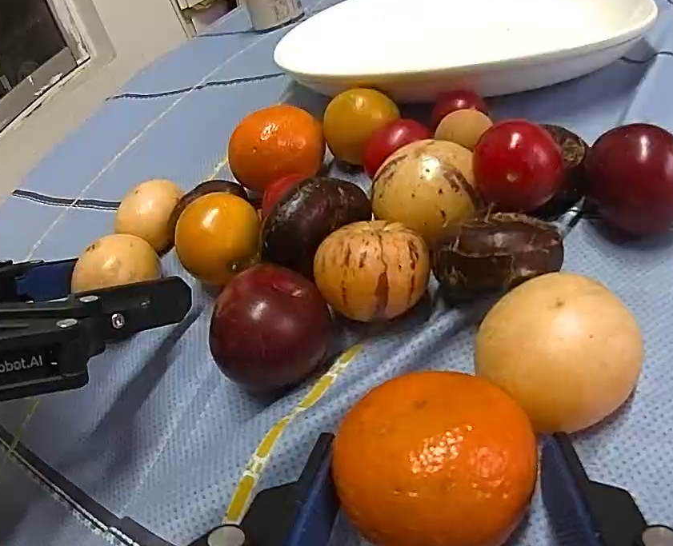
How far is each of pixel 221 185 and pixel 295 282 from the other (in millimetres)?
107

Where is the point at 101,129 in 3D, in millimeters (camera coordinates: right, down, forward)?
(-258, -155, 471)

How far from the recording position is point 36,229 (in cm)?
36.4

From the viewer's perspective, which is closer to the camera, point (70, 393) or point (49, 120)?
point (70, 393)

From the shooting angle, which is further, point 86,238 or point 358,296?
point 86,238

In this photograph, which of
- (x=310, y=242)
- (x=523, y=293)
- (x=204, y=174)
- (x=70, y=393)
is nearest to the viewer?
(x=523, y=293)

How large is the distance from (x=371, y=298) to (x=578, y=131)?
146 millimetres

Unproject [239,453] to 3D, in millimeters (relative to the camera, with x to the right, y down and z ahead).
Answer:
(-30, 52, 137)

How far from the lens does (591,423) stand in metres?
0.11

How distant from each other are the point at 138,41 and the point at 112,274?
1.48m

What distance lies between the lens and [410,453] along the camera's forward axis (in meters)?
0.10

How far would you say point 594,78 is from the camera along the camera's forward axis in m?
0.24

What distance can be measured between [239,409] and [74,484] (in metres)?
0.08

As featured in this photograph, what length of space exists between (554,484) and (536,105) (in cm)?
20.7

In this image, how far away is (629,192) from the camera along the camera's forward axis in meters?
0.14

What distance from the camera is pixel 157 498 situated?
14.0cm

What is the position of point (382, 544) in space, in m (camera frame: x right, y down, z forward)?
(0.008, 0.059, 0.096)

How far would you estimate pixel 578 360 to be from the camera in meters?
0.10

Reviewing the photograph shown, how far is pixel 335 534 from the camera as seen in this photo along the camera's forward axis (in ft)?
0.39

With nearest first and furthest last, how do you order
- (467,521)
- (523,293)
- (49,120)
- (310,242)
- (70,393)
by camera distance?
(467,521) → (523,293) → (310,242) → (70,393) → (49,120)

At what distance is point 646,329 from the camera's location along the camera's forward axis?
5.08 inches

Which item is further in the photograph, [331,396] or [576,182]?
[576,182]
